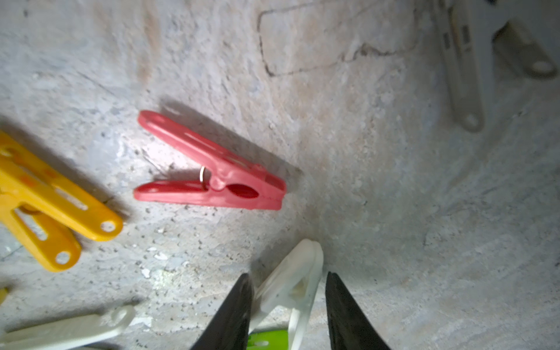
Along the tool's up/down axis, how far is the pale clothespin at (463, 60) from the gripper's pointing line (millimeters)? Just the number. Count up as positive.
90
the move, not forward, that aims the claw at the white clothespin at (293, 284) (millimeters)? Just the number. Positive means right and up.
(4, 3)
What's the distance from my viewpoint to the red clothespin at (218, 178) (millimeters)? Just the number.
70
